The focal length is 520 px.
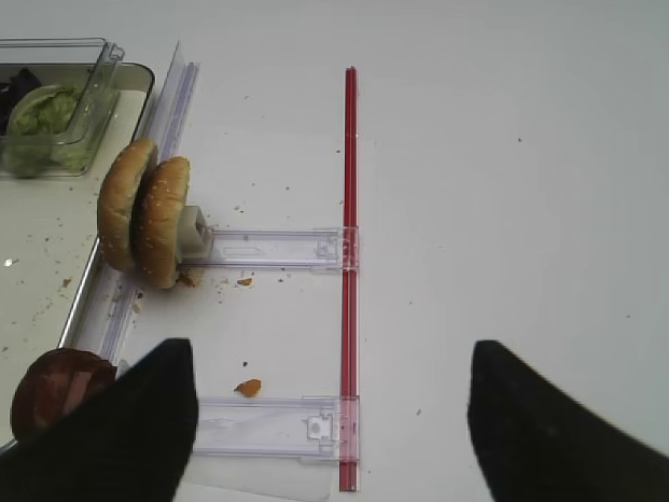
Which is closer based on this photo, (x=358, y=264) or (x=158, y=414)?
(x=158, y=414)

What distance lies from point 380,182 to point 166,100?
228 mm

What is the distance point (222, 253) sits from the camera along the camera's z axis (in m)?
0.408

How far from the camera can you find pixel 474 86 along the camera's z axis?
0.521 m

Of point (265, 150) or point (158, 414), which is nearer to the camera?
point (158, 414)

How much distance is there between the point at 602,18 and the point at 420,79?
239mm

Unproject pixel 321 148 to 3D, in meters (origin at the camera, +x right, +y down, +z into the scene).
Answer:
(-0.012, -0.093, 0.474)

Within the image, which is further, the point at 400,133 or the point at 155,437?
the point at 400,133

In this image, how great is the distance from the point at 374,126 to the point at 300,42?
152 millimetres

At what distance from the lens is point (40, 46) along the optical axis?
0.495 metres

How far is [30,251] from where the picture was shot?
408 millimetres

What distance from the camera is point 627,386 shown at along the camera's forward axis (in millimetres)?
348

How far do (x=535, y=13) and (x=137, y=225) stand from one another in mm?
507

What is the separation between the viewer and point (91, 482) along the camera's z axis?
0.242ft

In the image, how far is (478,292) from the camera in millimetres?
388

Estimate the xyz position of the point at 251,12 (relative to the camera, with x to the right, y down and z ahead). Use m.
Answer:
(-0.095, -0.274, 0.599)

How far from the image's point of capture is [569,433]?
0.080m
